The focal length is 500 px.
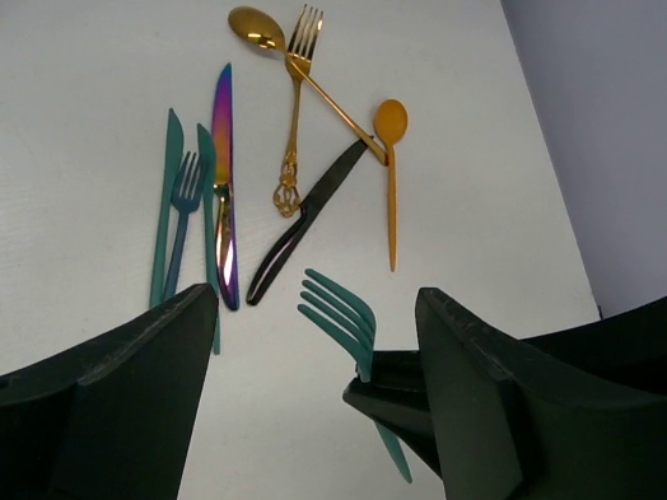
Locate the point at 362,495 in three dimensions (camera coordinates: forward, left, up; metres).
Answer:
(0.434, -0.025, -0.213)

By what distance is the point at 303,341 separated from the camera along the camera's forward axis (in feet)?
1.407

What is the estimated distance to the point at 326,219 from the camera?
1.513 ft

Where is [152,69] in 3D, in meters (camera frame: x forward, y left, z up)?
(0.398, 0.147, 0.147)

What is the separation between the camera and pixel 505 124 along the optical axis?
62.0 cm

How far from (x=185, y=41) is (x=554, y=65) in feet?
1.656

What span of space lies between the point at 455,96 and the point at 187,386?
534mm

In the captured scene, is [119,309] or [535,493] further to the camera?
[119,309]

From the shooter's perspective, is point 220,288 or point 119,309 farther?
point 220,288

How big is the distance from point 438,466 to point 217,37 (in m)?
0.390

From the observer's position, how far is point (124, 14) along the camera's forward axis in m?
0.393

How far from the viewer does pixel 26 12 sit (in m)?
0.356

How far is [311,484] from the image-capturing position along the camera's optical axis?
1.349ft

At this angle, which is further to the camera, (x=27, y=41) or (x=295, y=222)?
(x=295, y=222)

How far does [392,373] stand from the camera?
0.617 feet

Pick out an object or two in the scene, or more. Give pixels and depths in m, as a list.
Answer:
- utensils (224, 181): 0.412 m

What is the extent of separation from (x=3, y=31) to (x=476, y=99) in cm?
48.2

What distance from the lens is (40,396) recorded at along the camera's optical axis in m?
0.067
